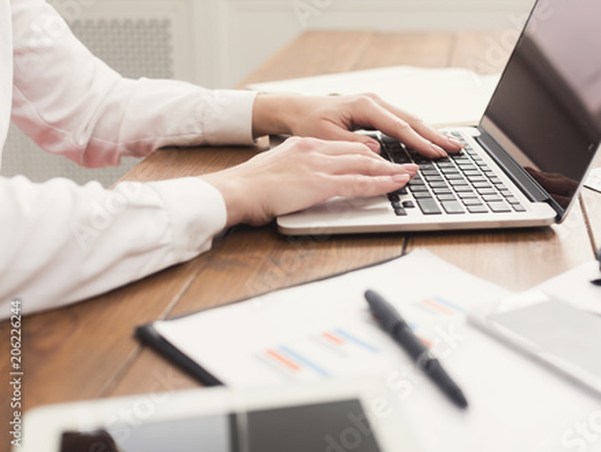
Next: the laptop hinge seen at [517, 173] or the black pen seen at [413, 346], which is closer to the camera?
The black pen
The laptop keyboard seen at [448, 183] — depth?
Approximately 40 inches
